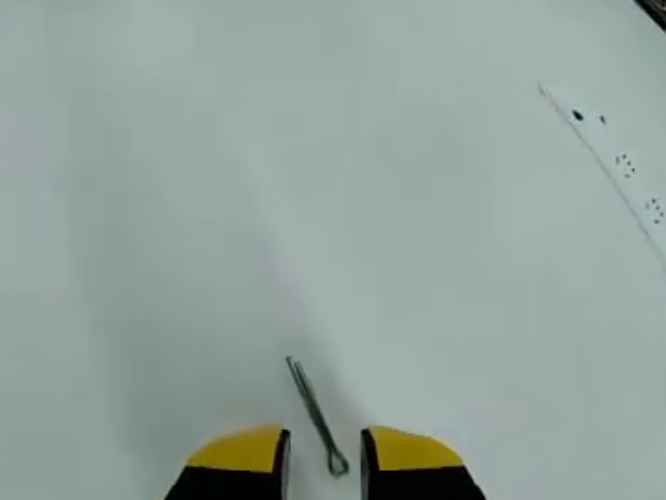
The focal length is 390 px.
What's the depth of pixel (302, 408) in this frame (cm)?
About 14 centimetres.

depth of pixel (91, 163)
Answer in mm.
I'd say 172 millimetres.

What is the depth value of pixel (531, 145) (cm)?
Estimated at 22 centimetres.

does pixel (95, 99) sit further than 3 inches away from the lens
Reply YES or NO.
YES.

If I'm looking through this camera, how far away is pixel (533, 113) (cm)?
I'd estimate 24 centimetres.

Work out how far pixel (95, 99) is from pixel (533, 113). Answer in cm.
Estimated: 28 centimetres.

